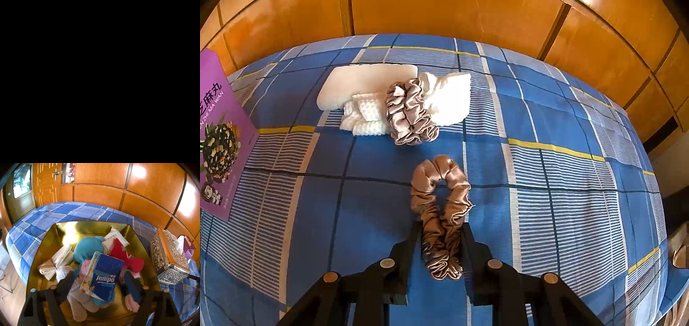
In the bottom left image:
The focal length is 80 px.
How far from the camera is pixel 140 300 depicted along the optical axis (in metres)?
0.056

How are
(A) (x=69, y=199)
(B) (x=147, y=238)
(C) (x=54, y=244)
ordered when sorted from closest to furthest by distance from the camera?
(C) (x=54, y=244) < (B) (x=147, y=238) < (A) (x=69, y=199)

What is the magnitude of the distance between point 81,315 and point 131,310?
0.102 metres

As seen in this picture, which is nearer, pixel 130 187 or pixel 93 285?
pixel 93 285

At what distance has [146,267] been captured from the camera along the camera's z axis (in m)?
0.173

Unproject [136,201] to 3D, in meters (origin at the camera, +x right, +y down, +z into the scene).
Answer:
(0.239, -0.317, 0.387)

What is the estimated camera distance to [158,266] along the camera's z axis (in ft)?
0.525

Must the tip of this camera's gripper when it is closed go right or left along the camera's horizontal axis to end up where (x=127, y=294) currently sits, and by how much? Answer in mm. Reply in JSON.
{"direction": "right", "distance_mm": 60}

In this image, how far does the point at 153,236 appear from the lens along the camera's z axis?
1.102ft

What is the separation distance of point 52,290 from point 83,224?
8.94 inches

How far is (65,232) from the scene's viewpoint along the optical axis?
256mm

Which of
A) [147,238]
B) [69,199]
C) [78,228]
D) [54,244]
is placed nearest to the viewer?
[54,244]

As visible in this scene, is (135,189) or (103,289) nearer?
(103,289)

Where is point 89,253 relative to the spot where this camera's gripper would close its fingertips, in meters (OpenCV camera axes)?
(-0.020, -0.028, 0.018)

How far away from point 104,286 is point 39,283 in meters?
0.162

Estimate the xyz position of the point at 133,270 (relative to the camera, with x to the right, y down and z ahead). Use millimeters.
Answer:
(72, 42, 146)

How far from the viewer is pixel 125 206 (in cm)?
44.4

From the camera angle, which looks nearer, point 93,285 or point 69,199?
point 93,285

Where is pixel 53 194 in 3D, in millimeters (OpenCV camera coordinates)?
(-767, -918, 849)

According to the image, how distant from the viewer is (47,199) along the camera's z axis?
923 millimetres

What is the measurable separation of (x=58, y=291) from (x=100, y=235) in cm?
23.6

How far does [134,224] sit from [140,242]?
0.214m

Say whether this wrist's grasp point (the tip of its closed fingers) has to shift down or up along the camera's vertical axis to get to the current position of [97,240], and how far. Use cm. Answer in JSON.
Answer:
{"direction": "up", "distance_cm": 5.4}

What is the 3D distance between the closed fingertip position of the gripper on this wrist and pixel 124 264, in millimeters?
52

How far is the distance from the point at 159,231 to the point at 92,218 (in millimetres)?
297

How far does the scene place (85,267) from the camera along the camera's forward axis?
0.464 ft

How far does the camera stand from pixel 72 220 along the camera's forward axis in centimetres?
32.9
